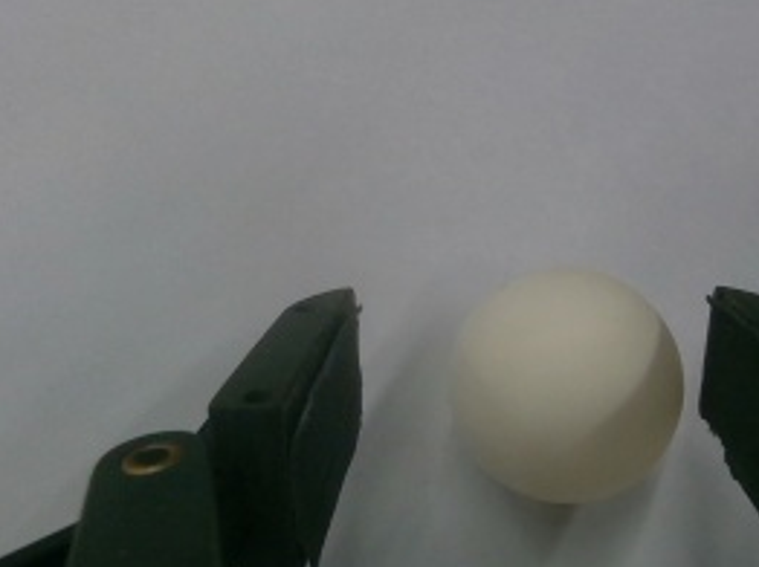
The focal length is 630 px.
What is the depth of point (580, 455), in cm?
8.4
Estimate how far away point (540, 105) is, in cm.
18.7
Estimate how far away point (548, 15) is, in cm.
21.5
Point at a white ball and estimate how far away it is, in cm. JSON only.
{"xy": [566, 386], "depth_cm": 8.1}
